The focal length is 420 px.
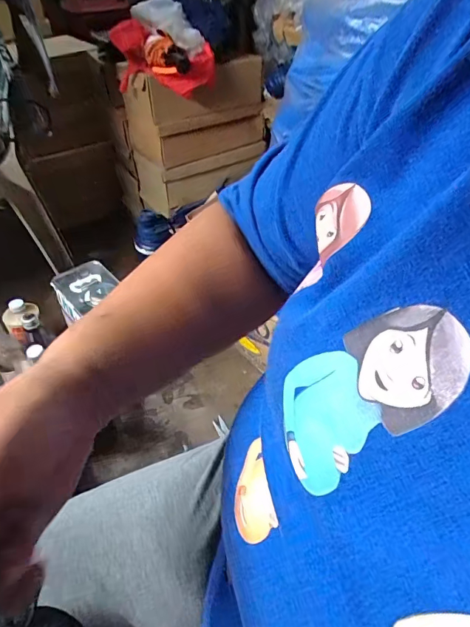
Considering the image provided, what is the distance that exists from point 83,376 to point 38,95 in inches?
40.73

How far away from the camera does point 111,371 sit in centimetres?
24.2

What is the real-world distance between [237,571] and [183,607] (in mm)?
82

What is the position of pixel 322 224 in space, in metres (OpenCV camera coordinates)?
(0.044, -0.044, 0.209)

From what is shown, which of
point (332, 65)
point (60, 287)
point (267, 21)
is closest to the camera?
point (332, 65)

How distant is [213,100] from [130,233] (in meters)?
0.617

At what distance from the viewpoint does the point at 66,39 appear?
120.4 centimetres

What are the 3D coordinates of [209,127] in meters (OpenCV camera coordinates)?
(-0.064, -0.467, 1.055)

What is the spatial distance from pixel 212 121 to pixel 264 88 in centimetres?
15.6

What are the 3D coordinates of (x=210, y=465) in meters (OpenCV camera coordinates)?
(-0.020, 0.125, 0.346)

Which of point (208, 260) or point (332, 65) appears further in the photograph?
point (332, 65)

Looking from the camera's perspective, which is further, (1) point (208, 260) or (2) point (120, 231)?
(2) point (120, 231)

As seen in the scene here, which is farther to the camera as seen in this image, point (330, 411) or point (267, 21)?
point (267, 21)

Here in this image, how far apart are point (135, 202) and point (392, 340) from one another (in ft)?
4.306

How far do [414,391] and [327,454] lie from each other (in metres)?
0.043

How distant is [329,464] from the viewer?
16.7cm

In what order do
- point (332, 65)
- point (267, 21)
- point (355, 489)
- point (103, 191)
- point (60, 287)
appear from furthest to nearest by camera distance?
point (103, 191) → point (267, 21) → point (60, 287) → point (332, 65) → point (355, 489)

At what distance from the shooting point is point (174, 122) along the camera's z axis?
39.18 inches

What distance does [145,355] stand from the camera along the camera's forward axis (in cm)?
26.5

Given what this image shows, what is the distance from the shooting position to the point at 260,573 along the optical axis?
0.696ft

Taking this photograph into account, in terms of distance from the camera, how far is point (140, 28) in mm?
872

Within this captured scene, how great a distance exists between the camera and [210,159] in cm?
109.1

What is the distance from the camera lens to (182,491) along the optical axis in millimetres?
327
